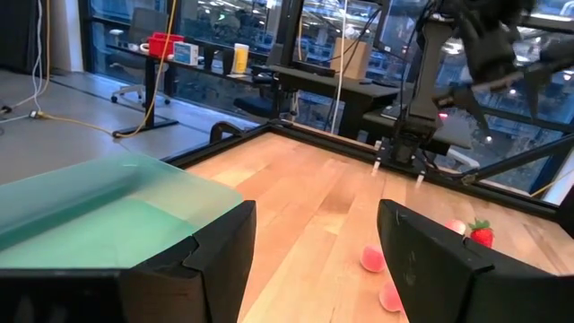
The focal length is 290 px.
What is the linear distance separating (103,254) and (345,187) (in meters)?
0.42

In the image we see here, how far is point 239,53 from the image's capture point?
2322 millimetres

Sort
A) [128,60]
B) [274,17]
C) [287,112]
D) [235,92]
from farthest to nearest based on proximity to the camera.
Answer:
1. [128,60]
2. [235,92]
3. [274,17]
4. [287,112]

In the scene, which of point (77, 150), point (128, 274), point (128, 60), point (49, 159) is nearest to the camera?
point (128, 274)

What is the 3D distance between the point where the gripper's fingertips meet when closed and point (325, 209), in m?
0.39

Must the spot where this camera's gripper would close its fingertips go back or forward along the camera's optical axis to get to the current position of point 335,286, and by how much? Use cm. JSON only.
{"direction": "forward", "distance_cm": 21.9}

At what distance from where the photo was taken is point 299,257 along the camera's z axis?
1.193 feet

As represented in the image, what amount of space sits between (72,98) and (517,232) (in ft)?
13.99

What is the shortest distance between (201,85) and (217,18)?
82.3 cm

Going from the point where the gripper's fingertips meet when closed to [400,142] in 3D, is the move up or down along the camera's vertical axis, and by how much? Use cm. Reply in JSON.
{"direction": "up", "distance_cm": 7.5}

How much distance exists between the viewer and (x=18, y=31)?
3406mm

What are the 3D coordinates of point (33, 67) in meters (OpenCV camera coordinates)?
(-3.157, -1.199, 3.544)

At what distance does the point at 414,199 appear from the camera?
0.60 metres

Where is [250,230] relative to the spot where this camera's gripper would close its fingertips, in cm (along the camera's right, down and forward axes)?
(-2.3, 0.2, -1.4)

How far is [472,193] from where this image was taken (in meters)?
0.68

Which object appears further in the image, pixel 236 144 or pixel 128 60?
pixel 128 60

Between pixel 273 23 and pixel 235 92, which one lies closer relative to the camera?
pixel 273 23

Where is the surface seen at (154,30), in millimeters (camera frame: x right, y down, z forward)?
(-1653, -1652, 3528)

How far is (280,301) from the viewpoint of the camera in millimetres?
295

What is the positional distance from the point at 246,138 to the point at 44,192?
45.4cm

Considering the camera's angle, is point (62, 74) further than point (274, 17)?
Yes

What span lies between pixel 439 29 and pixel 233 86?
123.66 inches

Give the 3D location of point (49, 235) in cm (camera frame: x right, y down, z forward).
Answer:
(-25.8, 7.6, 30.9)

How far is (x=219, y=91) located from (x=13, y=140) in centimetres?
203.6

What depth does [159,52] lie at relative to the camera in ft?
7.69

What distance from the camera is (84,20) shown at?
390.4cm

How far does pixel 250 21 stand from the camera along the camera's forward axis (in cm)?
333.1
